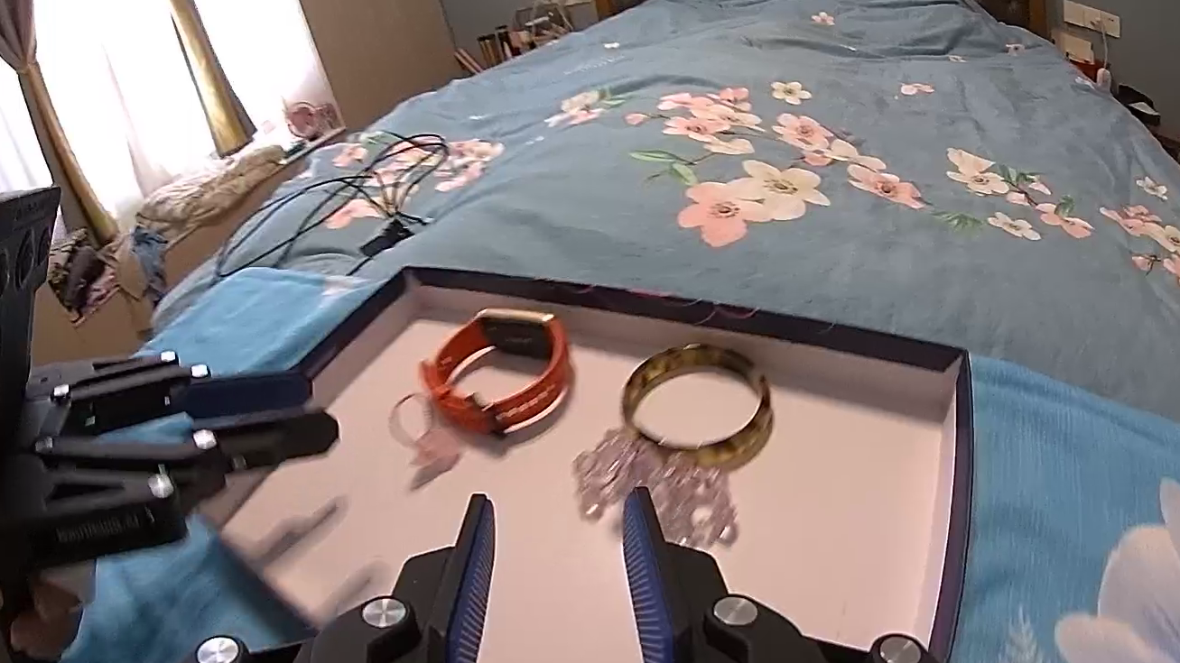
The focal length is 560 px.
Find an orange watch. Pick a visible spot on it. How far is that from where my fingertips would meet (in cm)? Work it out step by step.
Where the fingertips would meet: at (559, 526), depth ≈ 12.9 cm
Orange watch: at (519, 333), depth ≈ 26.6 cm
Ahead = object depth - fingertip depth = 26.6 - 12.9 = 13.7 cm
Right of the fingertips ≈ -1.8 cm
Down from the fingertips ≈ -5.6 cm
Total distance = sqrt(ahead^2 + right^2 + down^2) = sqrt(13.7^2 + (-1.8)^2 + (-5.6)^2) = 14.9 cm
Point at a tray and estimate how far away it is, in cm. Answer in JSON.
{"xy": [850, 540], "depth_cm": 16.4}
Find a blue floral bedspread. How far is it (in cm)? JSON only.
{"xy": [856, 150], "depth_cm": 56.6}
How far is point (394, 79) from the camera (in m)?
2.37
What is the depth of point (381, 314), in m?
0.31
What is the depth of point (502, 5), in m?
2.28
